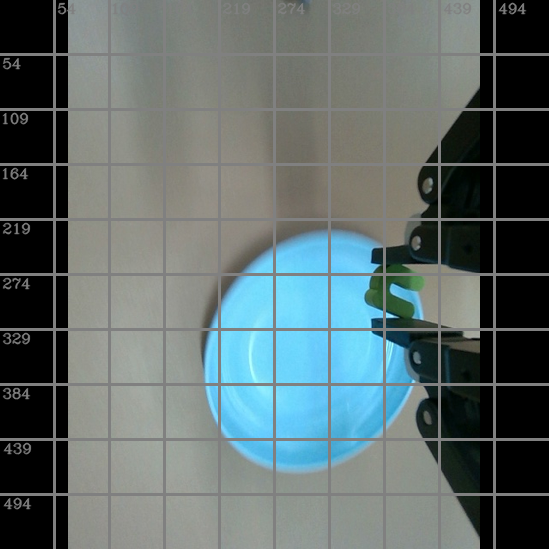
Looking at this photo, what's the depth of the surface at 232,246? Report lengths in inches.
Roughly 10.1 in.
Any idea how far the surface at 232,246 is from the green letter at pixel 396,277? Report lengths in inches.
Around 5.5 in.
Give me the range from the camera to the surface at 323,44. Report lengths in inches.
Looks like 10.2 in.
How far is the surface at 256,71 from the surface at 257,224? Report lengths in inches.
My estimate is 4.4 in.
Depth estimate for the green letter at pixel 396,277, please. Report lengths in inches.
Approximately 6.0 in.
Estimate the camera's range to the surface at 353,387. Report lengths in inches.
12.1 in from the camera.
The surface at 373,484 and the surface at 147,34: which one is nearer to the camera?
That's the surface at 147,34.
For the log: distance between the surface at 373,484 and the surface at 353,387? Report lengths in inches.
Best guess: 4.8 in.
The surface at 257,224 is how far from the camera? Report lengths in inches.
Around 10.3 in.
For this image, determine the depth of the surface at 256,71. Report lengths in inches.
About 9.7 in from the camera.
